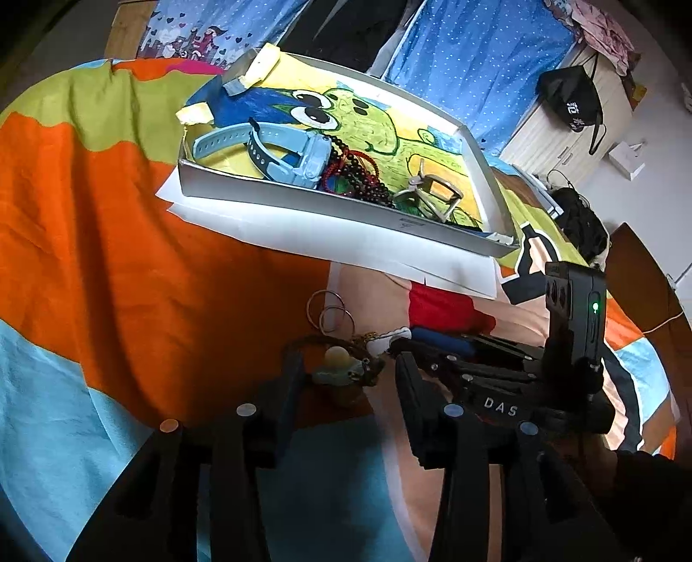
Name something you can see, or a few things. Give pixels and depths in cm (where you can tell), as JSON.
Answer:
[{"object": "bedspread", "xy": [130, 268], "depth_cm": 11.1}, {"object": "blue watch", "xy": [277, 151]}, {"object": "cord bracelet", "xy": [333, 350]}]

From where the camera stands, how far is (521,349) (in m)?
0.19

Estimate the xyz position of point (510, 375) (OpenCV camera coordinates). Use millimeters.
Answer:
(103, 54, 140)

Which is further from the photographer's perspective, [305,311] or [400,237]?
[400,237]

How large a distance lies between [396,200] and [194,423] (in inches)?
8.74

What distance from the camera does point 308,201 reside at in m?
0.18

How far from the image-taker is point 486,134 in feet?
2.90

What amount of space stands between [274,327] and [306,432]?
6.6cm

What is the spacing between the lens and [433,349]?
17.9cm

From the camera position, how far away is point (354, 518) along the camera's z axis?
0.303 feet

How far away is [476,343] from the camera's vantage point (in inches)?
8.08

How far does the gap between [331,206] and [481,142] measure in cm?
110.5

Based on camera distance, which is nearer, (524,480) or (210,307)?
(524,480)

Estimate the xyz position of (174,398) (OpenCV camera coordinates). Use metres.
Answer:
(-0.075, 0.046, 0.090)

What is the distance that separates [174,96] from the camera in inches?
7.99

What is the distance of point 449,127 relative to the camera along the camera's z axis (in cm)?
35.1

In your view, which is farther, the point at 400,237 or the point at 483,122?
the point at 483,122

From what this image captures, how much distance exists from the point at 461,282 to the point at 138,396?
0.29 m
